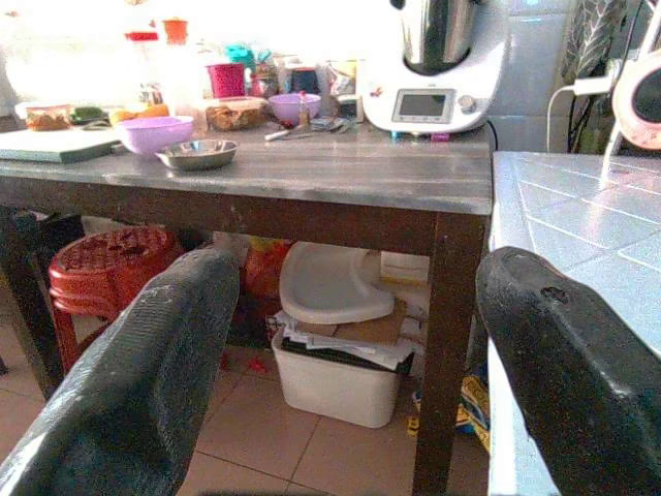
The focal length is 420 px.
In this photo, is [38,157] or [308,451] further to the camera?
[308,451]

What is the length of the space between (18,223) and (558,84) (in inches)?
50.52

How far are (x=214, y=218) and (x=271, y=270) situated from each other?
60.1 centimetres

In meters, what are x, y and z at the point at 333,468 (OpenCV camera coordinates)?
(-0.006, 0.501, 0.942)

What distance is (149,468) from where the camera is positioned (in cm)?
6.1

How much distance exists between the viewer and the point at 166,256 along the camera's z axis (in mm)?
979

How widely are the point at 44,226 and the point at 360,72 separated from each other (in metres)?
0.929

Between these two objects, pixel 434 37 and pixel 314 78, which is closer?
pixel 434 37

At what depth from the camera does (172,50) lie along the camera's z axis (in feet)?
2.839

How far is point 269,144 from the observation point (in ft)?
2.786

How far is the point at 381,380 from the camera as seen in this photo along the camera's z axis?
3.093 ft

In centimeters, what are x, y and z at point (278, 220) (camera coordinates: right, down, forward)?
(-8.3, -3.9, 60.7)

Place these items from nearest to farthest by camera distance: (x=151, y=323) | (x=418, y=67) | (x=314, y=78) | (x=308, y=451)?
(x=151, y=323) < (x=418, y=67) < (x=308, y=451) < (x=314, y=78)

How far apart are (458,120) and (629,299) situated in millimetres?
591

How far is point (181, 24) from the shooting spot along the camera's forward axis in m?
0.858

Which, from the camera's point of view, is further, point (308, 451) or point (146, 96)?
point (146, 96)

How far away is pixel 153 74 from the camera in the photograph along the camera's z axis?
4.148ft

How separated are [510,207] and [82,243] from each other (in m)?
0.986

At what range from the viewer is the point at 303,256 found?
1.252m

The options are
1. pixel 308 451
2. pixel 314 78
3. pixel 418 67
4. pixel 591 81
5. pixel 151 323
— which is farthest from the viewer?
pixel 314 78

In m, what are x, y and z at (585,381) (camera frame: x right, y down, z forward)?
(0.037, 0.020, 0.062)

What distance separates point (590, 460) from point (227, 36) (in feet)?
4.397

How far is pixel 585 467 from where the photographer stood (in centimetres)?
6.4
